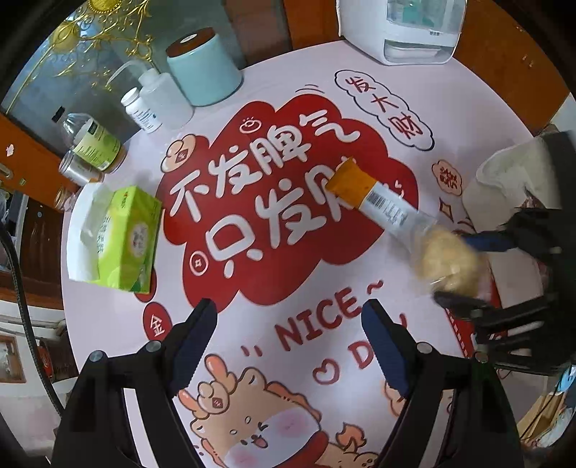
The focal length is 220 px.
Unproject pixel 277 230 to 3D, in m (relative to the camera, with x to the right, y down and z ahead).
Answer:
(-0.010, -0.015, 0.253)

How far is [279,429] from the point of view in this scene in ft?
0.632

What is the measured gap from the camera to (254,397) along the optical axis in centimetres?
20.8

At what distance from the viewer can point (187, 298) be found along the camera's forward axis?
0.249 metres

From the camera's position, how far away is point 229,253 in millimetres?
255

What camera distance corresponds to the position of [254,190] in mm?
271

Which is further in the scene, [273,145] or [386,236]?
[273,145]

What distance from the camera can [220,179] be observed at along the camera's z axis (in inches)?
11.18

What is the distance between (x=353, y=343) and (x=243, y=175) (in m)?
0.244

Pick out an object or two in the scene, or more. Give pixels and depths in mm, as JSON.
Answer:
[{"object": "orange-and-white snack stick", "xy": [374, 202], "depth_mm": 224}, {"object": "printed tabletop", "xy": [306, 90], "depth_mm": 308}]

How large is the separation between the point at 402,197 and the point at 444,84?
33.5 centimetres

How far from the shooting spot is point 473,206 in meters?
0.196

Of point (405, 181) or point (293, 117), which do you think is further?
point (293, 117)

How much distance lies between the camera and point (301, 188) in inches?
10.31

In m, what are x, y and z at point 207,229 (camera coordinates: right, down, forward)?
(-0.100, -0.019, 0.268)

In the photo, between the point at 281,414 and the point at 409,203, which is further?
the point at 409,203

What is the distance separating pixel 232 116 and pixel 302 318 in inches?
12.60

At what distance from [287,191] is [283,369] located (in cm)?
20.6
